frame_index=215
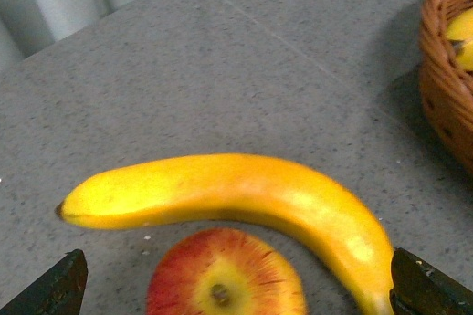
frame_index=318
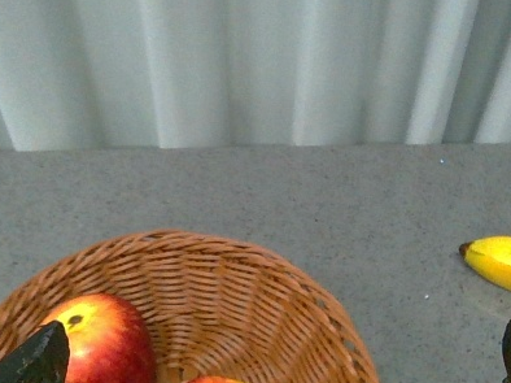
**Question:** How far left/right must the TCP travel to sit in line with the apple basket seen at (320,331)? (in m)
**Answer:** Right: 0.046 metres.

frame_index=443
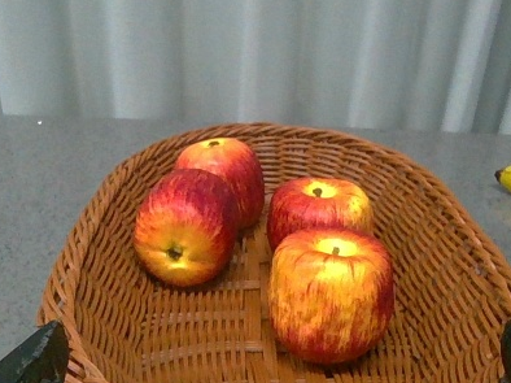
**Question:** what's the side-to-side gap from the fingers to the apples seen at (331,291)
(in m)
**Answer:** Right: 0.041 metres.

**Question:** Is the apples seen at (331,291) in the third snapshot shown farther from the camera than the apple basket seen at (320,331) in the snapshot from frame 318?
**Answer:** No.

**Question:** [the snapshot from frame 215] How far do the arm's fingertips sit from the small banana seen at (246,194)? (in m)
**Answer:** About 0.091 metres.

